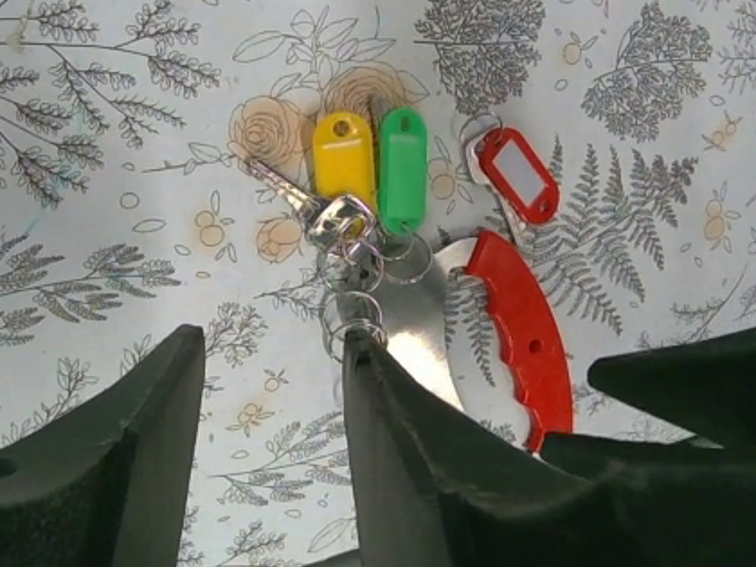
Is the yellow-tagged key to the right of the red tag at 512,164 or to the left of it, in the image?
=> Left.
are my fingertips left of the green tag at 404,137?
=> Yes.
